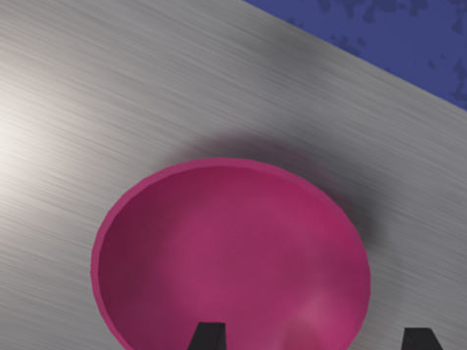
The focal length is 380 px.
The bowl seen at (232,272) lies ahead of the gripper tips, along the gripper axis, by 3.9cm.
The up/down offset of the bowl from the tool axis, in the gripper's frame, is 0.6cm up.
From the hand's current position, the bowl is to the left.
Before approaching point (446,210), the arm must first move 6.0cm right and 3.5cm up.
